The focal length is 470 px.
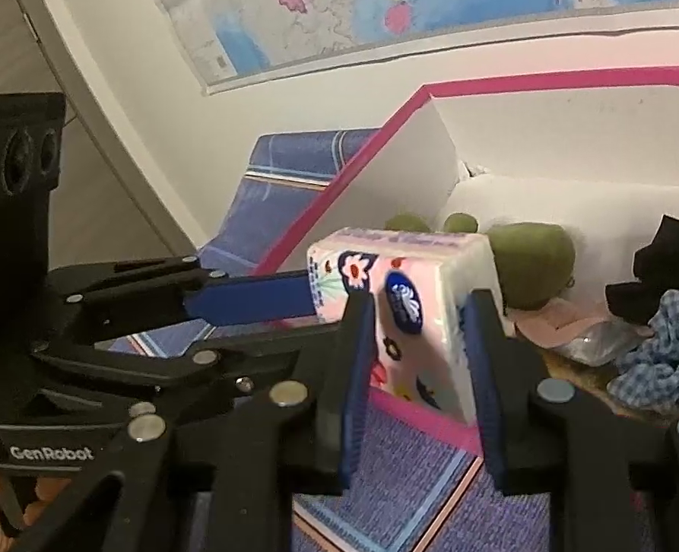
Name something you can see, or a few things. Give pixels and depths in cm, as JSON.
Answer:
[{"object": "tissue pack", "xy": [413, 310], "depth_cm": 13.4}, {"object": "green plush", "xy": [531, 264], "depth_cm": 25.8}, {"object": "box", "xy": [588, 82], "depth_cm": 26.8}]

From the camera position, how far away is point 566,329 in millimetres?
214

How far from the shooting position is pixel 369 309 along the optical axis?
11.3cm

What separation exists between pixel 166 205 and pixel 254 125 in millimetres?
899

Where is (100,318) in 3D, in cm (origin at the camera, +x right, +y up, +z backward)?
(-9.8, -2.1, -17.5)

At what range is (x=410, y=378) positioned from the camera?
14.4cm

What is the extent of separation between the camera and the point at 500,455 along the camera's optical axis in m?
0.073

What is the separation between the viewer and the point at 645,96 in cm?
24.4

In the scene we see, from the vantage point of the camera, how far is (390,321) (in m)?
0.143

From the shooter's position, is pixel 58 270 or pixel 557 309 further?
pixel 557 309

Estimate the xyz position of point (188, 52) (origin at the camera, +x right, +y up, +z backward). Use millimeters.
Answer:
(-277, 372, -722)

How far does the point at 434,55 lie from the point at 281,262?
0.768 feet

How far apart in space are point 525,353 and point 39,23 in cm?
160.6

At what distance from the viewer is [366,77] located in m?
0.471

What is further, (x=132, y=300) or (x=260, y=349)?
(x=132, y=300)

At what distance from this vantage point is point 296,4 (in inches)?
17.80

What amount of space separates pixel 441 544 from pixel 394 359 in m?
0.154

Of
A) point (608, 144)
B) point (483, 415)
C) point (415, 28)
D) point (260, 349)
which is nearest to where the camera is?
point (483, 415)
